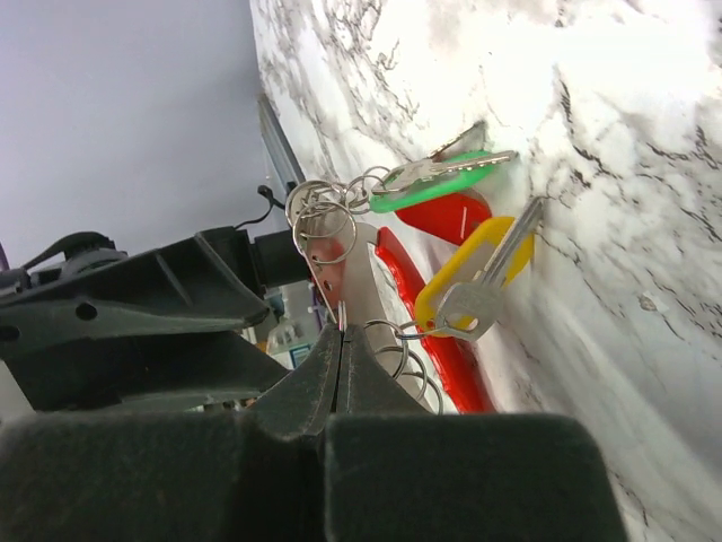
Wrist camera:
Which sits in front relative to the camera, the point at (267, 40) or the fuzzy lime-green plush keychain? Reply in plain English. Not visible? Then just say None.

None

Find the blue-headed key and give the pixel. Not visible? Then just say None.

None

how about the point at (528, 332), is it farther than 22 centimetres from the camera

no

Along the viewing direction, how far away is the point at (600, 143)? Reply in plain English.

Depth: 11.3 centimetres.

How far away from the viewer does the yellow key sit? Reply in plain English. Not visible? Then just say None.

It's roughly 14.7 centimetres from the lens.

